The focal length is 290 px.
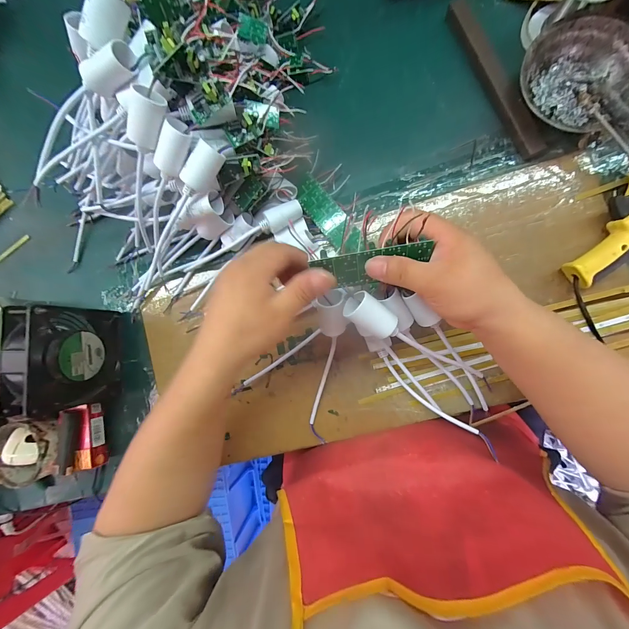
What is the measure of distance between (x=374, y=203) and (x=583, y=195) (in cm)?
23.6

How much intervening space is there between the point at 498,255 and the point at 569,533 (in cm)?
26.8

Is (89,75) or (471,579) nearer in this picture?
(471,579)

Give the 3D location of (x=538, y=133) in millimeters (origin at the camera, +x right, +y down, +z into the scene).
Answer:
(260, -210, 333)

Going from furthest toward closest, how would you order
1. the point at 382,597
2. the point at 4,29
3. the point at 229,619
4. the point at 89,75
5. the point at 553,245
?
the point at 4,29
the point at 553,245
the point at 89,75
the point at 229,619
the point at 382,597

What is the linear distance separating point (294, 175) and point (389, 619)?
1.375 ft

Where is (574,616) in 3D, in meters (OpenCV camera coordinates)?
(0.143, 0.167, 0.158)

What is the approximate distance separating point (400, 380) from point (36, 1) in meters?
0.84

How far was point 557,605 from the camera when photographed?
163 mm

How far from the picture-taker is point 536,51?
0.32 meters

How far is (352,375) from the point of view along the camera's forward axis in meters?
0.36

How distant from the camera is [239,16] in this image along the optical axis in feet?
1.08

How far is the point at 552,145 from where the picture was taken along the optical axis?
13.30 inches

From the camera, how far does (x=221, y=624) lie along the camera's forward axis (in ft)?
0.64

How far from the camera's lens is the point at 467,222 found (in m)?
0.35

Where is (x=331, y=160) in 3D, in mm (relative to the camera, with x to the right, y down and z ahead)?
(23, -201, 374)

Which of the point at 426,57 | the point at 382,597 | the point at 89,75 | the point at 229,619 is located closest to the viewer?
the point at 382,597

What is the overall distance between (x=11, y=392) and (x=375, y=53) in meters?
0.59

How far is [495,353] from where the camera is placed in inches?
10.37

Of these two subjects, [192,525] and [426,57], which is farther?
[426,57]

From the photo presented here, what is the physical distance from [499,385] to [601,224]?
8.42 inches

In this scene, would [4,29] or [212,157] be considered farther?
[4,29]

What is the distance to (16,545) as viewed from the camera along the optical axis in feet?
2.76
